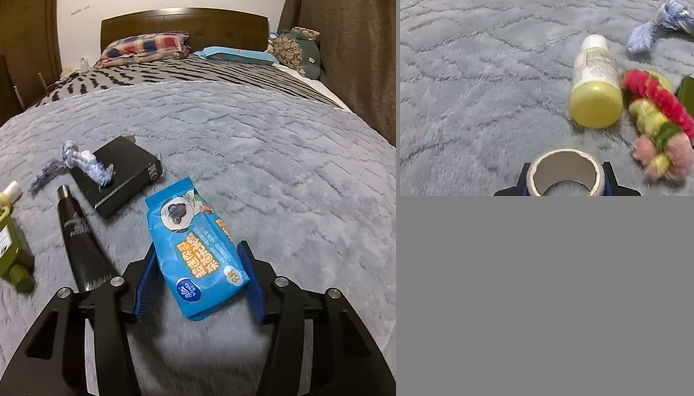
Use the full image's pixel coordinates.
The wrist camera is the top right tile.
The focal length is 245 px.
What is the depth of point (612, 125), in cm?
15.0
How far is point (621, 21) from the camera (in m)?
0.24
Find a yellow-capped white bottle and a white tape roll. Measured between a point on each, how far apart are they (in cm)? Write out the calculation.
Yellow-capped white bottle: pixel (596, 87), depth: about 13.3 cm
White tape roll: pixel (566, 191), depth: about 12.0 cm
Offset in the image plane: about 5.6 cm
Depth offset = 13.3 - 12.0 = 1.3 cm
Distance = sqrt(offset in the image plane^2 + depth offset^2) = sqrt(5.6^2 + 1.3^2) = 5.7 cm
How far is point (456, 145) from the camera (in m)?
0.13
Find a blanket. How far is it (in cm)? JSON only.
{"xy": [409, 91], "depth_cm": 15.9}
